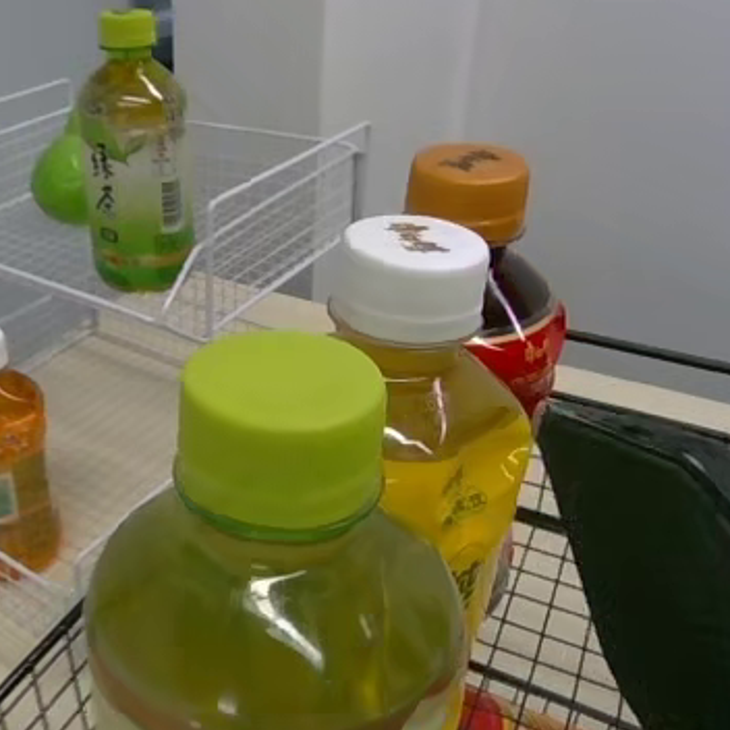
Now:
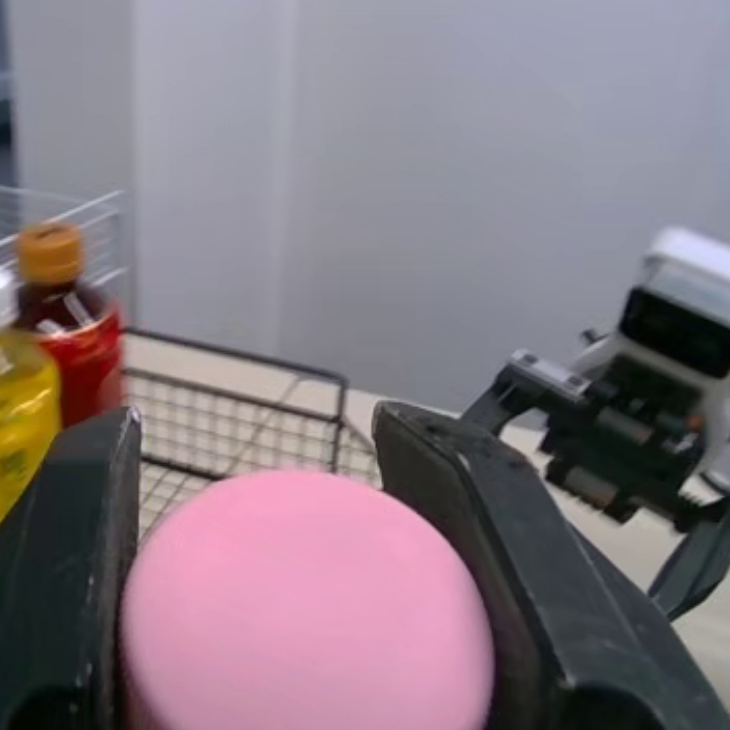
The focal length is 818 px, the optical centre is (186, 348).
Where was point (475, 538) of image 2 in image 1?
on the gripper
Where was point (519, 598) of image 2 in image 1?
on the gripper
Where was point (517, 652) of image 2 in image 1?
on the gripper
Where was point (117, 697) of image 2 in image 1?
on the gripper
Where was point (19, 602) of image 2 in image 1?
on the gripper
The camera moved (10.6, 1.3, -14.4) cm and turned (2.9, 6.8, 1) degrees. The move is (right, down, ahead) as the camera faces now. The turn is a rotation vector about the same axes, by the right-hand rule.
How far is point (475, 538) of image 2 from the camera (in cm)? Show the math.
Match in image 1: it moves with the camera, so can't triangulate
Estimated depth ≈ 7.0 cm
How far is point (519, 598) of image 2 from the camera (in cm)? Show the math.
Match in image 1: it moves with the camera, so can't triangulate
Estimated depth ≈ 6.2 cm
